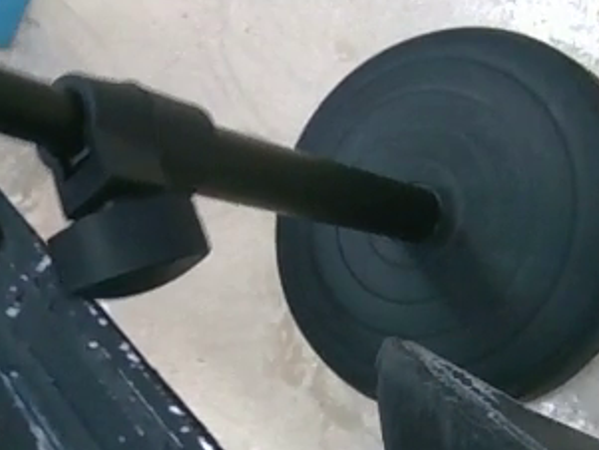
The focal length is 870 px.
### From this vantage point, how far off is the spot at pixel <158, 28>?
Around 37.1 centimeters.

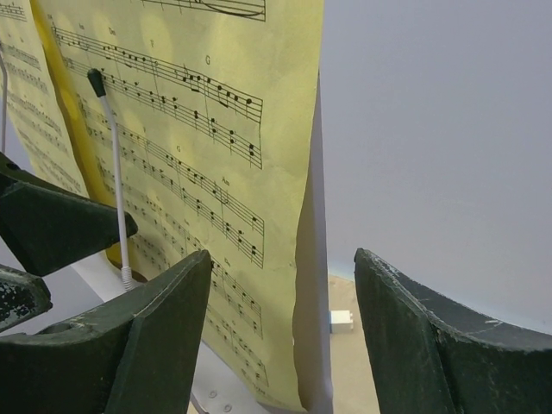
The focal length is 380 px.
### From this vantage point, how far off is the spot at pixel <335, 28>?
Around 62.4 centimeters.

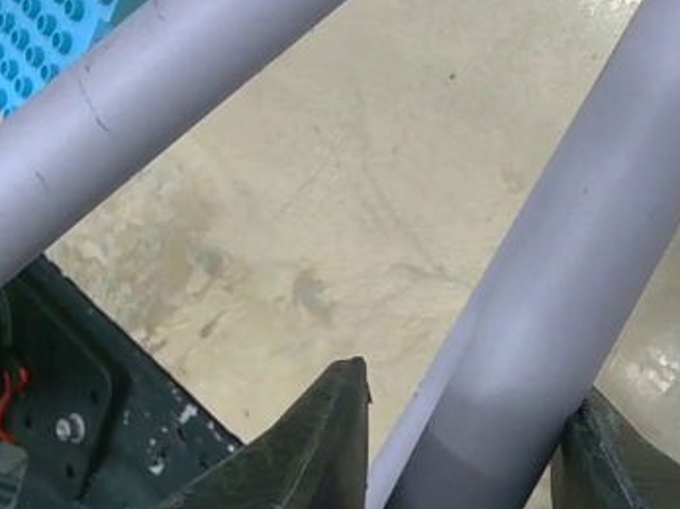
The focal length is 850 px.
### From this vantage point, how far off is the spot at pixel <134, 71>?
Around 9.2 centimeters.

